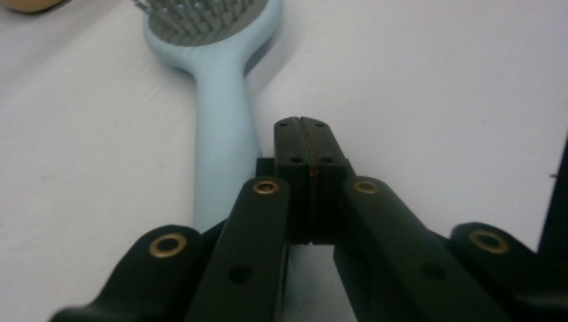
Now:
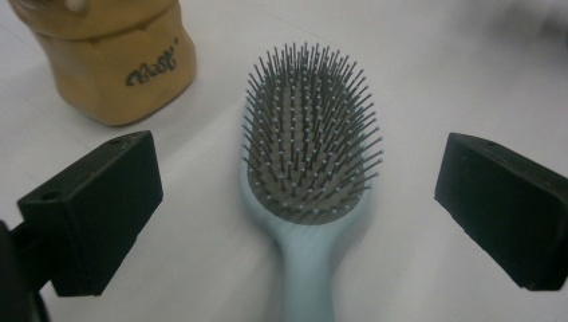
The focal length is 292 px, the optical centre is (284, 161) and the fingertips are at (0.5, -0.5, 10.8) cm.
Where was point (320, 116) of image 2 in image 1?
out of view
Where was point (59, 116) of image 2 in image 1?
out of view
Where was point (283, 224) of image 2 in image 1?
[184, 50]
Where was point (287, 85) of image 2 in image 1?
out of view
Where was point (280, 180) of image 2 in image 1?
[175, 11]
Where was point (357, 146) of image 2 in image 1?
out of view
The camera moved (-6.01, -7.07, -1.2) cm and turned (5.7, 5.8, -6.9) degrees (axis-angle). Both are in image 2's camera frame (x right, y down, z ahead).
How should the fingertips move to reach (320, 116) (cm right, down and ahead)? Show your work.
Match in image 1: out of view, so can't triangulate
Estimated depth ≈ 15.5 cm
Right of the camera = (x - centre x) · depth / focal length = (320 - 284) · 15.5 / 292 = 1.9 cm
Down from the camera = (y - centre y) · depth / focal length = (116 - 161) · 15.5 / 292 = -2.4 cm
Offset = (right, down, depth) - fingertips = (1.9, -2.4, 15.5) - (0.5, -0.5, 10.8) = (1.4, -1.9, 4.7) cm
If I closed now, would that point be between the fingertips? no
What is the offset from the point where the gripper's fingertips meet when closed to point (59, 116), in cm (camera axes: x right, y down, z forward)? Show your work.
Match in image 1: out of view, so can't triangulate
Estimated depth ≈ 18.5 cm
Right of the camera ≈ -14.4 cm
Down from the camera ≈ -2.9 cm
Offset = (right, down, depth) - fingertips = (-14.4, -2.9, 18.5) - (0.5, -0.5, 10.8) = (-14.9, -2.4, 7.7) cm
If I closed now, would that point be between the fingertips? no
